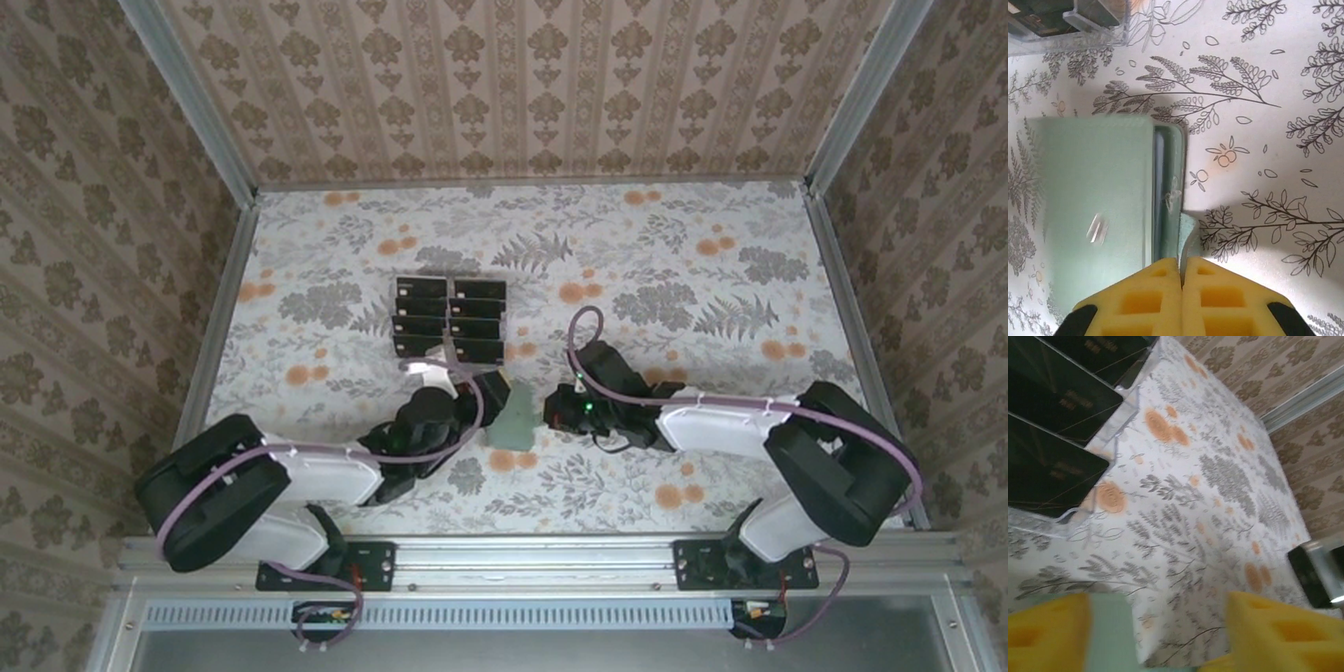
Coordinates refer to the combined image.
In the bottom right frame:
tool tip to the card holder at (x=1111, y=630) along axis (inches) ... 1.2
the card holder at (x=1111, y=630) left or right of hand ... left
